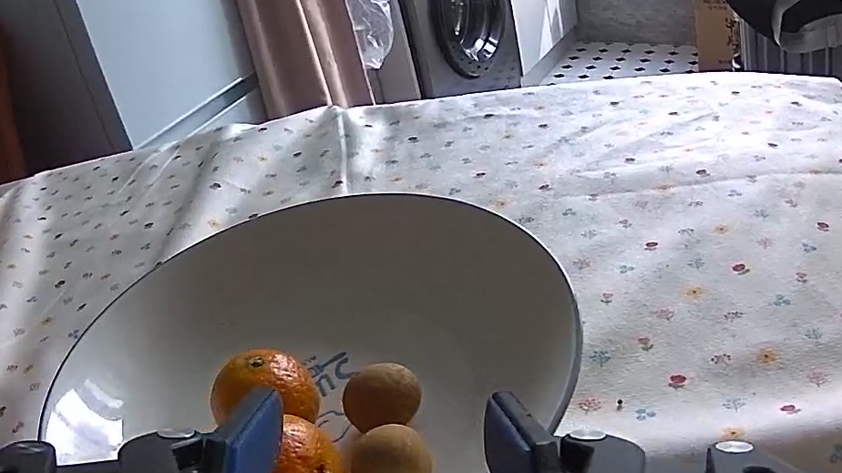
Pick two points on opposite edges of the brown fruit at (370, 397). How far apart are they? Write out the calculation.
Real size ≈ 2.7 cm
Endpoints: (343, 404), (420, 387)
Size in the image = sqrt((420 - 343)^2 + (404 - 387)^2) = 79 px
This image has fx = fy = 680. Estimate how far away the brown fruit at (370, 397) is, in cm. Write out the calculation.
Distance = focal length * real size / size in the image = 680 * 2.7 / 79 = 23.2 cm
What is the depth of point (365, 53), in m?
1.49
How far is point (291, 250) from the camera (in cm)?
31.7
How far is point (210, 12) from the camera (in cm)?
114.3
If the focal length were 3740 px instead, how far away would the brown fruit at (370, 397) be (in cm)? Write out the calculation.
Distance = focal length * real size / size in the image = 3740 * 2.7 / 79 = 127.8 cm
